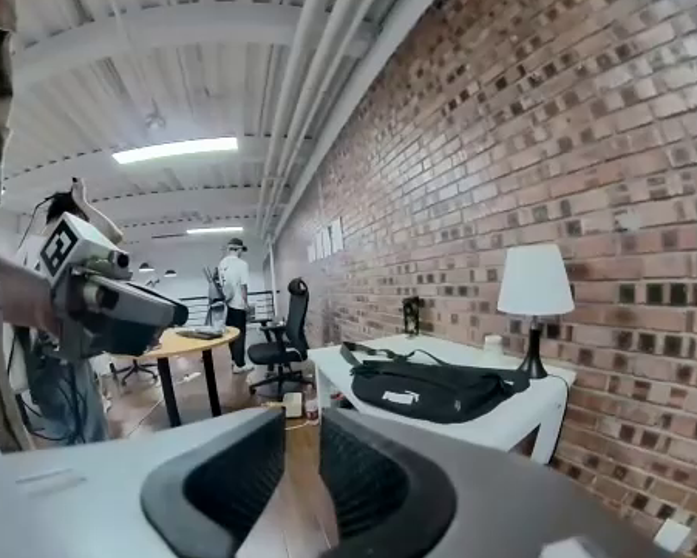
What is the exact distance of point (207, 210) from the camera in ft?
12.20

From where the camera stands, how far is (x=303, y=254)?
335.7cm

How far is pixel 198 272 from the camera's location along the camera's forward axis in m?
4.12

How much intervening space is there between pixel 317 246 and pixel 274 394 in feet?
5.57

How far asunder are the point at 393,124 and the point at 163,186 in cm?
396.2

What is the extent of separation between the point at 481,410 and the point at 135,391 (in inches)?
118.98

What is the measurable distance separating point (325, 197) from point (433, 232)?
158.9cm

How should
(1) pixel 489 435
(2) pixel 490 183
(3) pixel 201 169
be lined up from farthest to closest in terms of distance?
(3) pixel 201 169 > (2) pixel 490 183 > (1) pixel 489 435

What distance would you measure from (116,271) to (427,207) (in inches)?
46.49

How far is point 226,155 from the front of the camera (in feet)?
8.89

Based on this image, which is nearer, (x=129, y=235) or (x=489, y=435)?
(x=489, y=435)

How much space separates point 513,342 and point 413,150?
98.9 centimetres

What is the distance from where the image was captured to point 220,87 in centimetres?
167.6

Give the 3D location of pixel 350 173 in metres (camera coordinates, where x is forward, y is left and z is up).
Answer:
(1.835, -0.030, 0.850)

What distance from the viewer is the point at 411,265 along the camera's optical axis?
4.122 feet

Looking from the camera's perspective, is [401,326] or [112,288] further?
[401,326]

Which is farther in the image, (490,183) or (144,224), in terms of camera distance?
(144,224)

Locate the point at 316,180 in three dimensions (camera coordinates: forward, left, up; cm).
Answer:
(263.4, 35.3, 116.7)

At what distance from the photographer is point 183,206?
3504 mm

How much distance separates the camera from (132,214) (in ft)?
10.08

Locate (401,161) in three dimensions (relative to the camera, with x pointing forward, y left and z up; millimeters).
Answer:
(1254, -305, 650)

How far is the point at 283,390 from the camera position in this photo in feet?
6.77

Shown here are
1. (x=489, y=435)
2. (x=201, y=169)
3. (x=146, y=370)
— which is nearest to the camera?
(x=489, y=435)
